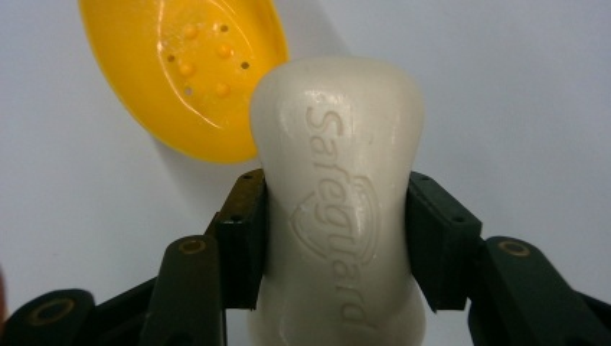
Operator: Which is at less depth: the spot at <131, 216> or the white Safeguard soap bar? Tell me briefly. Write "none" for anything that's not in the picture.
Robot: The white Safeguard soap bar, it seems.
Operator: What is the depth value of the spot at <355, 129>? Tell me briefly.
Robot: About 70mm.
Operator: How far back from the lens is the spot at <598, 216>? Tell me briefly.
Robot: Estimated at 175mm.
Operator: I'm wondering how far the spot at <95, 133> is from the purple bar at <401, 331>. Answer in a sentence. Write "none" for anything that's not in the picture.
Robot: none
